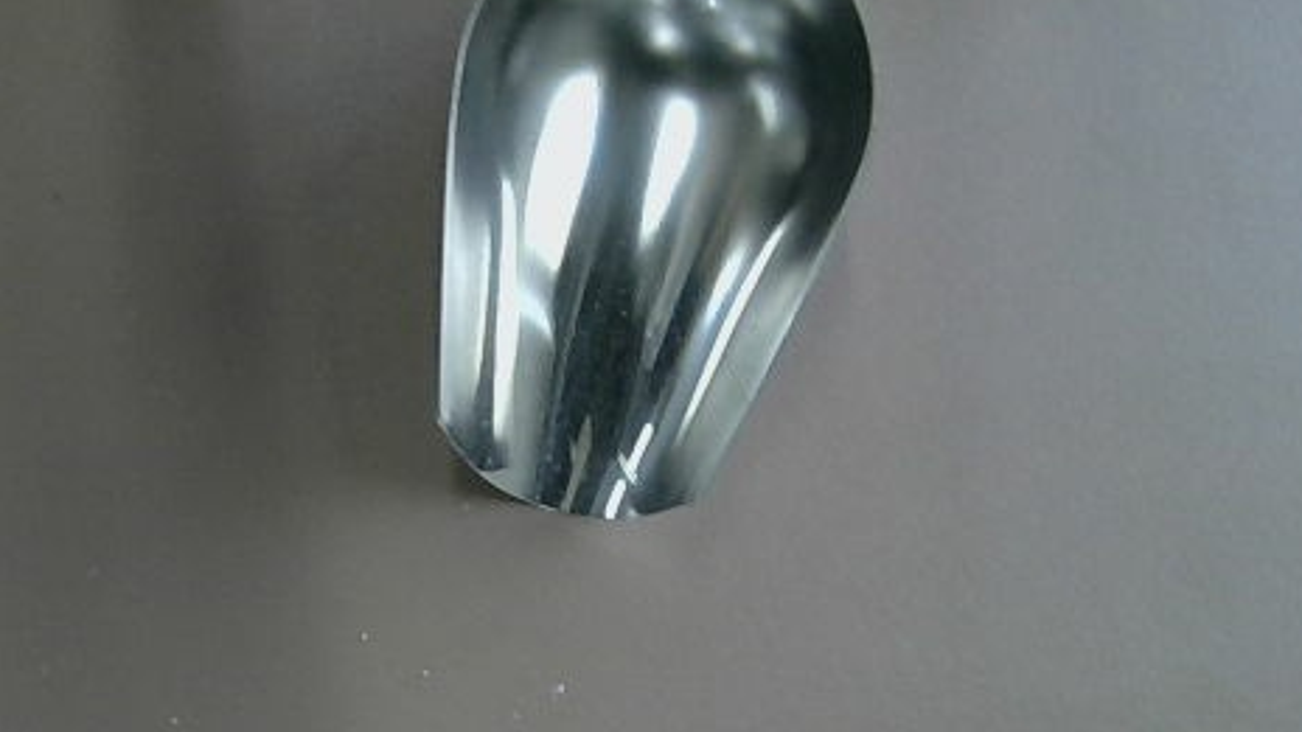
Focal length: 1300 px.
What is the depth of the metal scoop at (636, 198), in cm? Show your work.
True size ≈ 9.4 cm
Opposite edges: (451, 172), (829, 226)
Size in the image = √((829 − 451)² + (226 − 172)²) = 382 px
Depth = focal length × true size / size in the image = 1300 × 9.4 / 382 = 32.0 cm
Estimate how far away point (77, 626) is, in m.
0.342
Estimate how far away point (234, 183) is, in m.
0.339
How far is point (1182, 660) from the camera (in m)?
0.346
